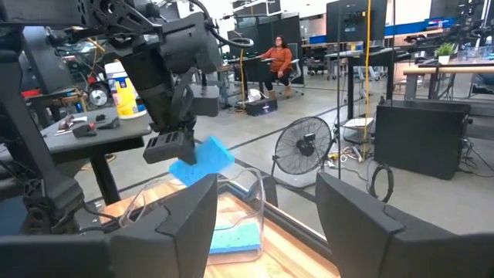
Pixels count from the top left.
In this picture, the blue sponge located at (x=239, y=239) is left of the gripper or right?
Left
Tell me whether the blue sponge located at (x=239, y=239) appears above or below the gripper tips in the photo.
Below
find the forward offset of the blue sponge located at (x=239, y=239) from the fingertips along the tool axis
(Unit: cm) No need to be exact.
28 centimetres
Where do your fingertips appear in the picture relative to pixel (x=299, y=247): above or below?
Above
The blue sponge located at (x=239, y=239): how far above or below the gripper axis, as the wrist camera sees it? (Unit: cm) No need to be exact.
29 centimetres down
